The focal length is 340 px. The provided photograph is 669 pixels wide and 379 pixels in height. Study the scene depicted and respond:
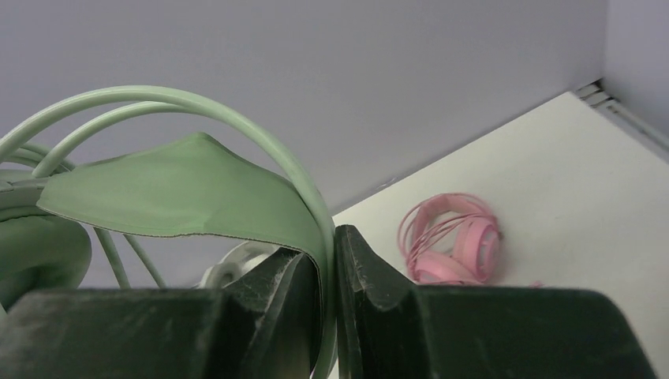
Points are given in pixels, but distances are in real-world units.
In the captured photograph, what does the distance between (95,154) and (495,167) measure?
759 mm

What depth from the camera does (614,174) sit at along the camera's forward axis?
0.565m

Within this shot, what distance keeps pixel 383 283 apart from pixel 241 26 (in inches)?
20.49

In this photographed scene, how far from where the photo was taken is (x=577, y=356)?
1.17 inches

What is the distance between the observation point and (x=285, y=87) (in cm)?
58.7

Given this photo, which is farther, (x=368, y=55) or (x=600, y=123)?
(x=600, y=123)

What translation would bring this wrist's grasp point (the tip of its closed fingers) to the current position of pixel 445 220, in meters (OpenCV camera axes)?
(0.194, 0.035, 0.428)

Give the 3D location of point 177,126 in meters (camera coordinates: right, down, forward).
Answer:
(-0.272, -0.110, 0.602)

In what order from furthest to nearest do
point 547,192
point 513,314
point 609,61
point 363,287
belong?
point 609,61 → point 547,192 → point 363,287 → point 513,314

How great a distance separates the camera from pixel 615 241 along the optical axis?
1.677 ft

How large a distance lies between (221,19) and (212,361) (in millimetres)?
552

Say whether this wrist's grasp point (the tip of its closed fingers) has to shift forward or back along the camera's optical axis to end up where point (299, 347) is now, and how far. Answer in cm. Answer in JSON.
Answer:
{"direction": "back", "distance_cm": 6.3}

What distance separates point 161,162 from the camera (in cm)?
11.9

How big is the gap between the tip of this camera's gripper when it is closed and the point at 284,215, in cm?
3.8

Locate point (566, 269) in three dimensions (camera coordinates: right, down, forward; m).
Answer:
(0.362, 0.125, 0.523)

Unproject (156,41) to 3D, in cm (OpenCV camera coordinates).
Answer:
(-25.8, -21.7, 50.0)

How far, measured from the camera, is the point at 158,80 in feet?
1.764

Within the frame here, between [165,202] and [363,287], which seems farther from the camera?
[165,202]

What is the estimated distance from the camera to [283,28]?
1.705 feet

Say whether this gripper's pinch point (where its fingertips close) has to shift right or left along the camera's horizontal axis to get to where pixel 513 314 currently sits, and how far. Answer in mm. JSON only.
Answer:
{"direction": "right", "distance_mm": 20}

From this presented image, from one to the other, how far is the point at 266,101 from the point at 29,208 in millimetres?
482

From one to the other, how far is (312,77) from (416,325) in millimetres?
586

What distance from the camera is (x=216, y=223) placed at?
0.105 m

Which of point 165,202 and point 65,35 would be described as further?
point 65,35

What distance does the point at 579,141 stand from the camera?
627 millimetres

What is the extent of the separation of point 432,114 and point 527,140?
0.650 ft

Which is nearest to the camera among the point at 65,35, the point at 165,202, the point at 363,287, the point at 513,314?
the point at 513,314
